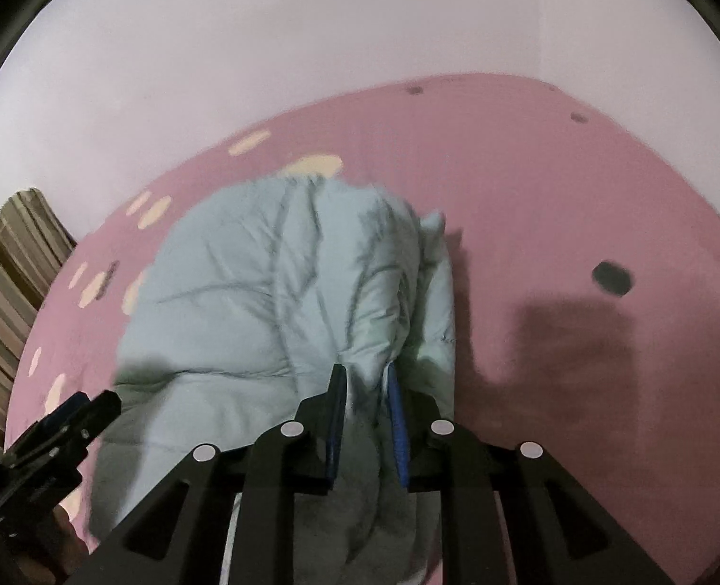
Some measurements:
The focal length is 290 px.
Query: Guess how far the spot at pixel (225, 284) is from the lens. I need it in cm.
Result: That's 16.3 cm.
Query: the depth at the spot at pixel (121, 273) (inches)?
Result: It's roughly 14.5 in from the lens.
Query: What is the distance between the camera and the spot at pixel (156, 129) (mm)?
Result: Its depth is about 515 mm.
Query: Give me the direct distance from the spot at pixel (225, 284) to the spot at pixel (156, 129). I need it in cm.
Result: I get 69.6 cm.
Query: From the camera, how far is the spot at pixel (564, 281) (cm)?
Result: Looks like 16.4 cm.
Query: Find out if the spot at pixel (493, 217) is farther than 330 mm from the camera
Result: no
